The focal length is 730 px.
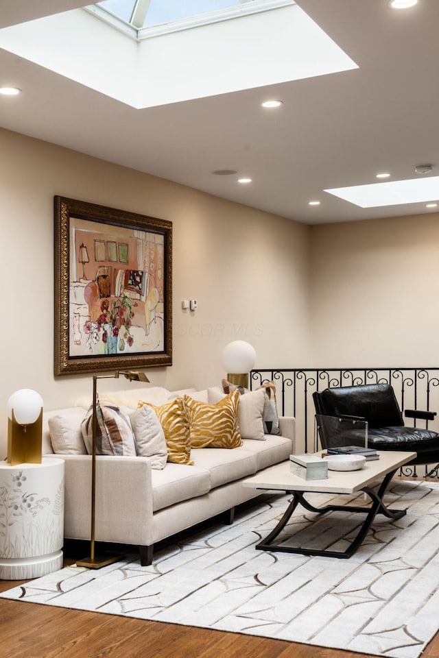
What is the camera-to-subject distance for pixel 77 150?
5.32 metres

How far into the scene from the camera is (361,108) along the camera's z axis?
444 cm

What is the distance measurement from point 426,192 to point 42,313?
15.0 feet

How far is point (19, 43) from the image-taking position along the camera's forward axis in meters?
3.59

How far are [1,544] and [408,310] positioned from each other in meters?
5.95

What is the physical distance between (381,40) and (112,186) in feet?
9.17

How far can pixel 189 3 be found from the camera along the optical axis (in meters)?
4.29

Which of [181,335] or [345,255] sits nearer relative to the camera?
[181,335]

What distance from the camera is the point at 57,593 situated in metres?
3.71

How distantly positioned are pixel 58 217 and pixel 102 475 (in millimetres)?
1886

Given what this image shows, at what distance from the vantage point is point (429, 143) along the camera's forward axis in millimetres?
5324

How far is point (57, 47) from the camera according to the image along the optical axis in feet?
12.7

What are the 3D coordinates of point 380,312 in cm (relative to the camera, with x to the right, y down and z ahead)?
(195, -20, 880)

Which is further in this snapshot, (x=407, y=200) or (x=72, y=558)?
(x=407, y=200)

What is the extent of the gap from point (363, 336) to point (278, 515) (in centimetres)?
399

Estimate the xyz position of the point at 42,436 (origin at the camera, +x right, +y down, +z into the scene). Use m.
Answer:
(-1.08, 0.66, 4.41)

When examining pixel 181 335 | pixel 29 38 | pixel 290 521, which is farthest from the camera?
pixel 181 335

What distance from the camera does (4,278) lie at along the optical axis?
470cm

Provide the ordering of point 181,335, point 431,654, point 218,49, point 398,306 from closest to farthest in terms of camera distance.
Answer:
point 431,654 < point 218,49 < point 181,335 < point 398,306

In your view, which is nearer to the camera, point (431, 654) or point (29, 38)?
point (431, 654)

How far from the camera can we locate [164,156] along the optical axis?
5.54m

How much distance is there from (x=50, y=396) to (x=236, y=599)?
213 centimetres

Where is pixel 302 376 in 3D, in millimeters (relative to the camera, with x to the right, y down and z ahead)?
(1030, 589, 8977)
